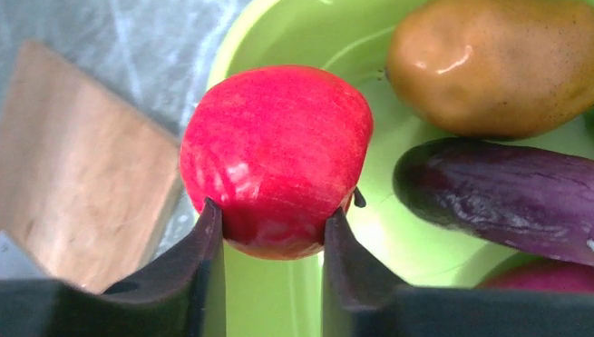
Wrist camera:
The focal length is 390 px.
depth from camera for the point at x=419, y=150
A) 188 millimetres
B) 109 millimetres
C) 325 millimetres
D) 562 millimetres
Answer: A)
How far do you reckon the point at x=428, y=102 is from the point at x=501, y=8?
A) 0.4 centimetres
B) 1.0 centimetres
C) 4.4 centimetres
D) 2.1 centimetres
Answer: C)
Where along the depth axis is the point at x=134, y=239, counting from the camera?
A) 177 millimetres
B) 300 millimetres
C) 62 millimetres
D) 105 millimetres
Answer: B)
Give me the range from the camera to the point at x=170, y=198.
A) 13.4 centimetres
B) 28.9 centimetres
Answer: B)
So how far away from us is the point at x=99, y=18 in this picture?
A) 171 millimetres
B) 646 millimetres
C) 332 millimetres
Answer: C)
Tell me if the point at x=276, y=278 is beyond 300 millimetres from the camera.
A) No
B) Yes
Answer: A)
